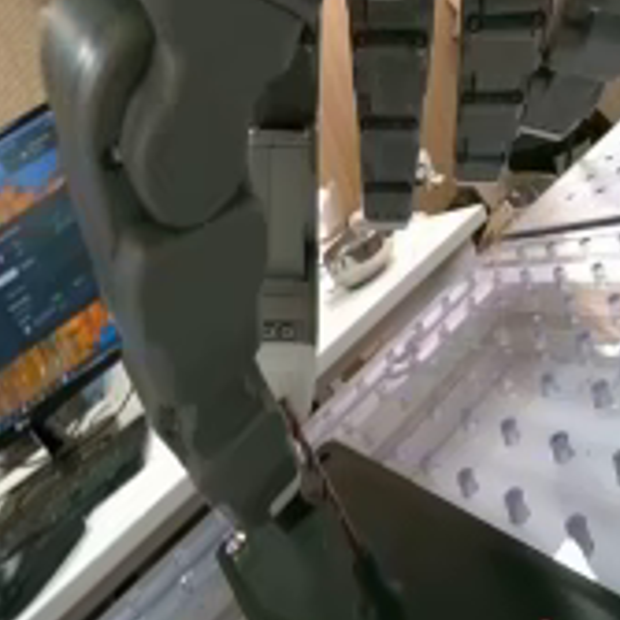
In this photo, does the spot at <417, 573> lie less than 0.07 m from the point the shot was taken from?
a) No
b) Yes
a
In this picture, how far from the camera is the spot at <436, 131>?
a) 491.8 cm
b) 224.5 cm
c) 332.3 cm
c
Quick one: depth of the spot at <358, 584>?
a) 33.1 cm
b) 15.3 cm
b
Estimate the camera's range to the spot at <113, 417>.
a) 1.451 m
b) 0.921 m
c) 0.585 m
b
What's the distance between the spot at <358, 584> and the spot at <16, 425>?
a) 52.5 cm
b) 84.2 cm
b
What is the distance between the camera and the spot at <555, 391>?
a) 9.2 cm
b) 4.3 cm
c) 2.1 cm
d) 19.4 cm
d
